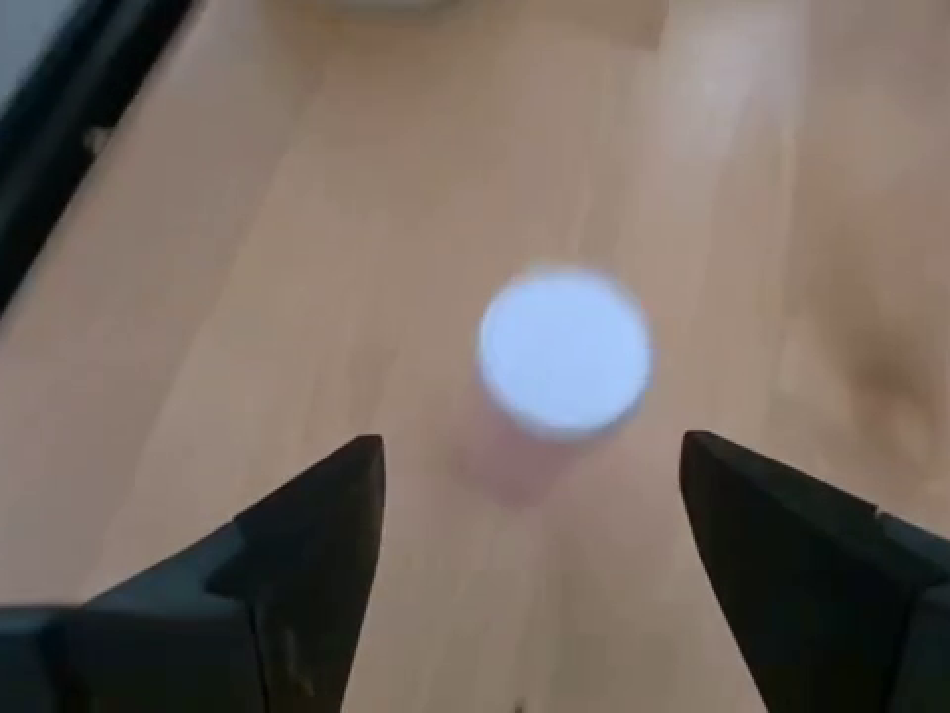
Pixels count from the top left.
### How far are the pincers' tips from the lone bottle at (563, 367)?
2.9 cm

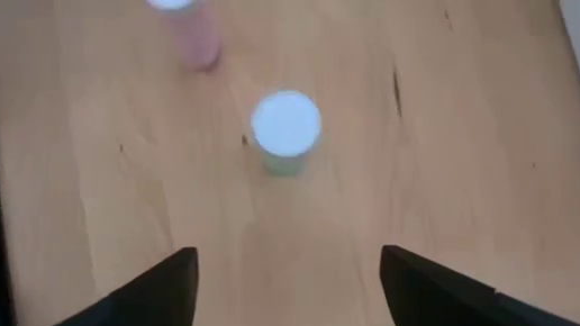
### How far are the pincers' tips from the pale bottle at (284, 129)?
5.4 cm

